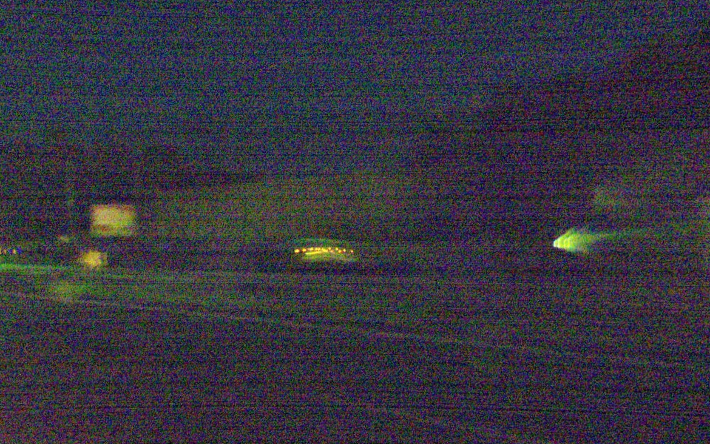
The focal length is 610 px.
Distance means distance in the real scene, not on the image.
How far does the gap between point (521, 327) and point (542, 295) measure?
0.67 m

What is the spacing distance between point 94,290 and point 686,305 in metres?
14.6

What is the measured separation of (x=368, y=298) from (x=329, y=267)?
2.54 meters

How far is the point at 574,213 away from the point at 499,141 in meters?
6.43

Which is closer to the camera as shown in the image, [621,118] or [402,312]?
[402,312]

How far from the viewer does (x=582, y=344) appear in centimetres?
962

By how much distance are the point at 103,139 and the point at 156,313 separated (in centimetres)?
5597

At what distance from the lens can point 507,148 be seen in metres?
36.7

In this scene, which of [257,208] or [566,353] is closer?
[566,353]

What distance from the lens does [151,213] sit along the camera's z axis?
181 feet

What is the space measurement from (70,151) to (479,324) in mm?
68891

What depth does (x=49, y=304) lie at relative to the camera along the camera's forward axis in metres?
15.3

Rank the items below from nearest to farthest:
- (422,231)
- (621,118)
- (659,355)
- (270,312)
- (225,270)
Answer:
(659,355), (270,312), (225,270), (621,118), (422,231)

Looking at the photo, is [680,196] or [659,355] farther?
[680,196]

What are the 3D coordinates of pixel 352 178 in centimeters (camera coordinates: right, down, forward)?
(-25, -292, 4272)

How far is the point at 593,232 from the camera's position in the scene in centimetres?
3241

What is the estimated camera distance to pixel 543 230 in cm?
3384

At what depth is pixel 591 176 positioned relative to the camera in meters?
32.2

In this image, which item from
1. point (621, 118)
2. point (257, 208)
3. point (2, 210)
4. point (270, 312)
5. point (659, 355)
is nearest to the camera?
point (659, 355)

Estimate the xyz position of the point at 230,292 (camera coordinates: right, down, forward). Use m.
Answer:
(-3.16, 1.73, 14.97)

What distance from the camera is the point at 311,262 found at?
15.1 metres

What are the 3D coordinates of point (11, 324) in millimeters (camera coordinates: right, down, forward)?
(-6537, 1909, 10707)

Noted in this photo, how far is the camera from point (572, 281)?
35.3 ft
